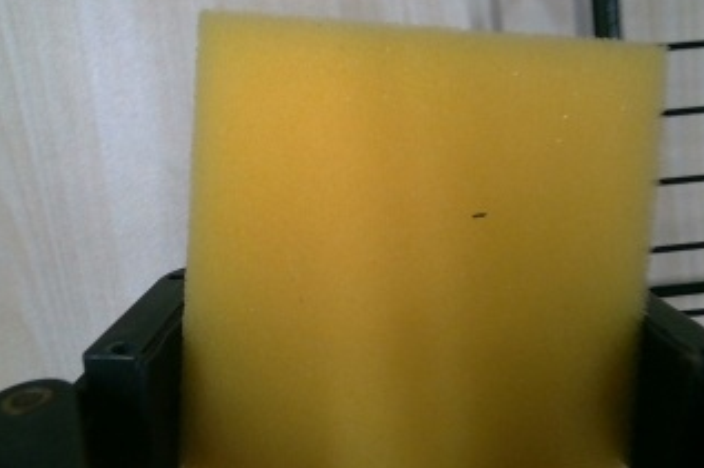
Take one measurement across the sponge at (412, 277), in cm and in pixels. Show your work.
Real size ≈ 6.2 cm
Endpoints: (187, 266), (644, 289)
Apparent size = √((644 - 187)² + (289 - 266)²) = 458 px
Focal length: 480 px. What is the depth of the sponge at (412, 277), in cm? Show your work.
Distance = focal length × real size / apparent size = 480 × 6.2 / 458 = 6.5 cm
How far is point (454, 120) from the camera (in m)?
0.059
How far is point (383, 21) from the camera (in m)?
0.156
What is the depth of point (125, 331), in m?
0.068
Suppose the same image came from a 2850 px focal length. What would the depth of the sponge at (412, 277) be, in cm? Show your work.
Distance = focal length × real size / apparent size = 2850 × 6.2 / 458 = 38.6 cm
